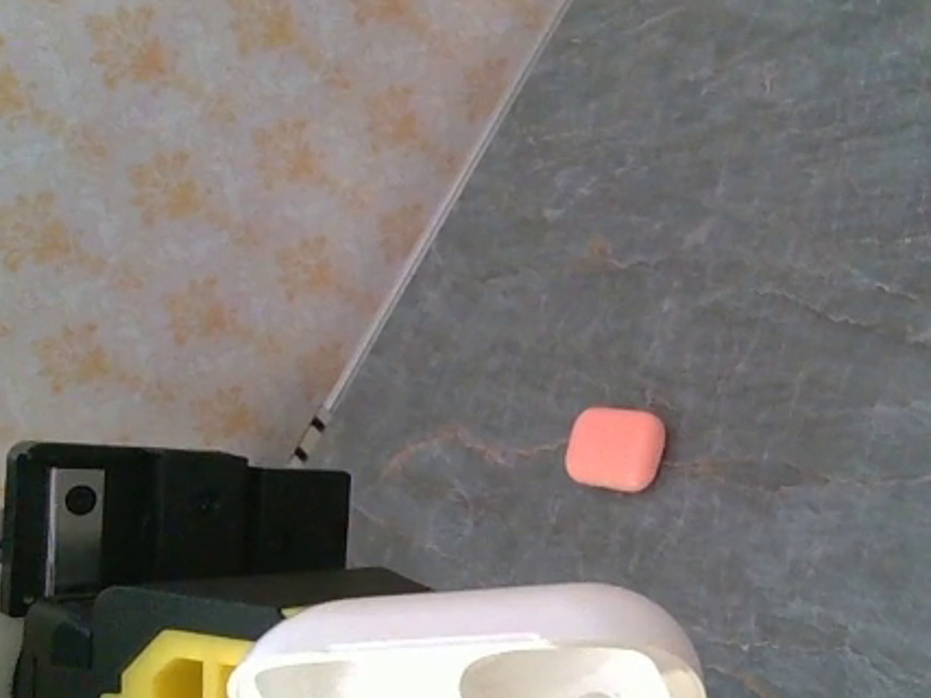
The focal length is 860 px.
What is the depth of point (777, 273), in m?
0.456
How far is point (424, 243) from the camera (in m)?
0.689
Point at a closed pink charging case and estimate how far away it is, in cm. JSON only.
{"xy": [615, 446], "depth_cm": 46.6}
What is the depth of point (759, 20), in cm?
52.0
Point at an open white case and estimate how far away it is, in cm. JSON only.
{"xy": [472, 679], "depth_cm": 10.3}
